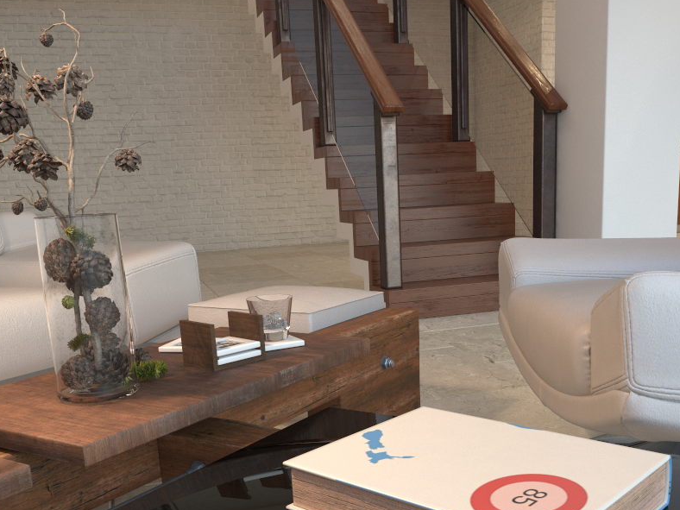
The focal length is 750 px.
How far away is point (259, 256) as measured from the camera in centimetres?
793

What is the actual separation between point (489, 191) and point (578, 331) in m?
3.44

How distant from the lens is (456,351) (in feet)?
10.0

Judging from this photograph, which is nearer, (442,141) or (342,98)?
(342,98)

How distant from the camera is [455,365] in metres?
2.83

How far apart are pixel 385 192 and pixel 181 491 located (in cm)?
302

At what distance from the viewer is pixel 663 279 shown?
3.80 ft

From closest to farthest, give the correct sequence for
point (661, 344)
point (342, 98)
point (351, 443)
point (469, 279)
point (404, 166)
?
point (351, 443) < point (661, 344) < point (469, 279) < point (342, 98) < point (404, 166)

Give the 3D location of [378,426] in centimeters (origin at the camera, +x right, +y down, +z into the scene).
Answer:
(5, 21, 90)

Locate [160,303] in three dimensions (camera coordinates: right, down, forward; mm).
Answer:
(-591, 161, 2498)

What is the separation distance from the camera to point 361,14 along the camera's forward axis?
6.23 metres

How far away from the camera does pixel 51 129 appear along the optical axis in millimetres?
8437

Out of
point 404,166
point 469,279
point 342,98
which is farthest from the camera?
point 404,166

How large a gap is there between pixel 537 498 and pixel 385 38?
224 inches

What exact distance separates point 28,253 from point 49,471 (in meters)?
1.90

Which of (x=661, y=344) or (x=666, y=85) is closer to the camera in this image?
(x=661, y=344)

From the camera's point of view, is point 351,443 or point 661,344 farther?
point 661,344

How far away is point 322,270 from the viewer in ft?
20.8

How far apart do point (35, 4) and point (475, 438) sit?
863 cm

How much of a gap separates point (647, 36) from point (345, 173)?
183cm

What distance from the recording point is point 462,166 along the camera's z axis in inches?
194

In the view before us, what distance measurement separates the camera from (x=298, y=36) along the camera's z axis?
529 cm

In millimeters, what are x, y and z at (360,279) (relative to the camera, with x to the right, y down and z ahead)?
(152, 184, 5628)
